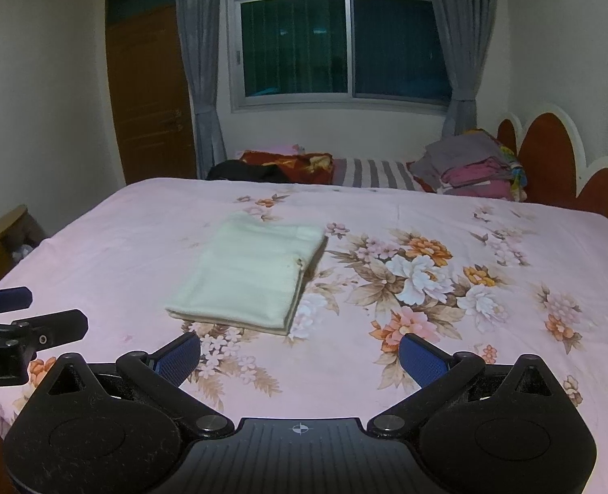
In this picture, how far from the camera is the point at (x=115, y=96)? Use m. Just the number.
2.05

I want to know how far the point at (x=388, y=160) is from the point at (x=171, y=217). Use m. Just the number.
1.89

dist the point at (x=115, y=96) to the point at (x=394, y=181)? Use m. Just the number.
2.44

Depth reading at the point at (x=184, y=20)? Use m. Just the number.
1.62

